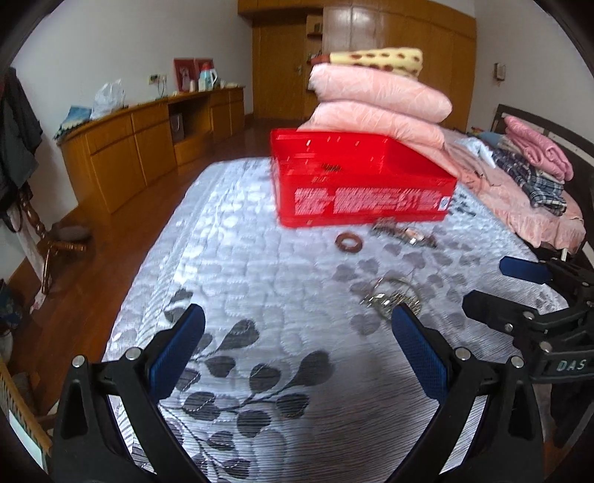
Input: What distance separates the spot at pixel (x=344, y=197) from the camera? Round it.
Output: 0.25 meters from the camera.
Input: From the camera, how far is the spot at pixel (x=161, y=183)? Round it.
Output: Approximately 1.47 meters.
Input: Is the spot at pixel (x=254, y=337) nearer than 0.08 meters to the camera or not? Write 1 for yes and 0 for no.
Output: 0
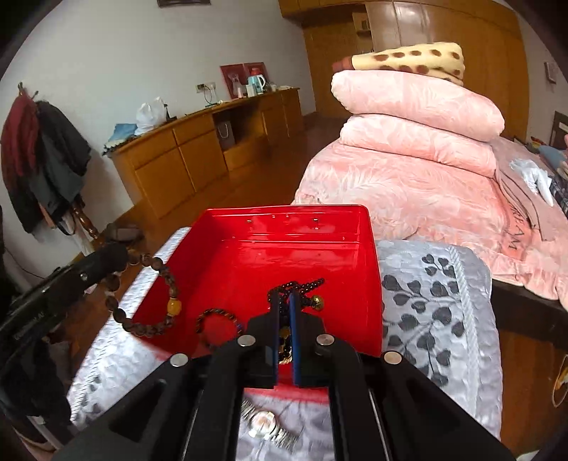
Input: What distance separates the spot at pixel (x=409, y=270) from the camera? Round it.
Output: 0.26 meters from the camera.
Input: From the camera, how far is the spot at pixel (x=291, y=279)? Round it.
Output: Approximately 0.29 meters.
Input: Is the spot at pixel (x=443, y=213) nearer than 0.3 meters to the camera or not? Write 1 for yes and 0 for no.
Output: 0
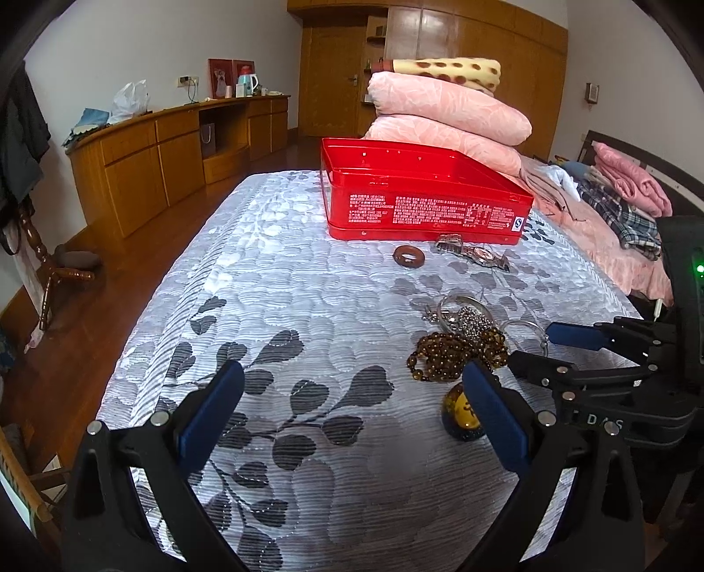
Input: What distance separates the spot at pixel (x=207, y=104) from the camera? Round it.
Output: 1.30 meters from the camera.
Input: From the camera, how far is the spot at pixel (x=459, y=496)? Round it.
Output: Approximately 0.10 meters.
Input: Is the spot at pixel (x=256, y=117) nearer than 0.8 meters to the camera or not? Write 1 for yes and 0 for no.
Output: 0
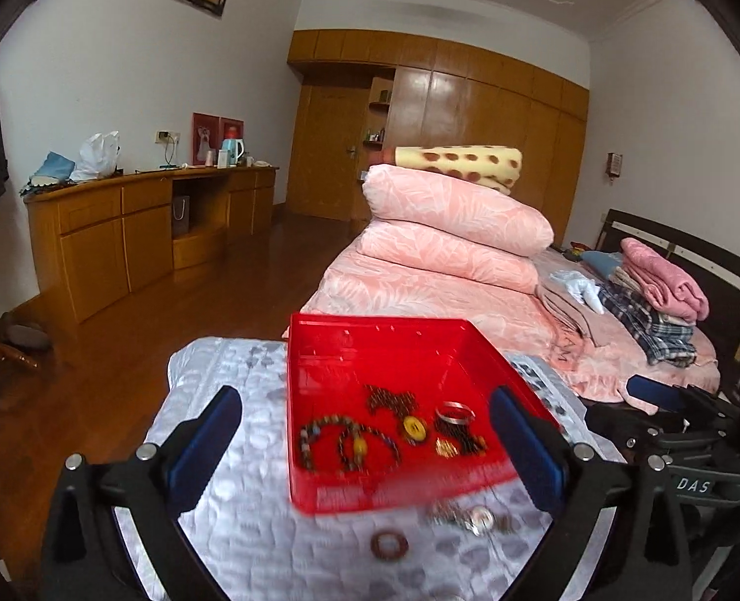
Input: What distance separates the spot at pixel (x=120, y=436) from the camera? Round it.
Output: 0.62 meters from the camera.
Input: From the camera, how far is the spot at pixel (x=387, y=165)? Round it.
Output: Approximately 0.93 meters.
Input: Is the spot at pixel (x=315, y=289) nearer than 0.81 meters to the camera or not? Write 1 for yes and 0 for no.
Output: 0
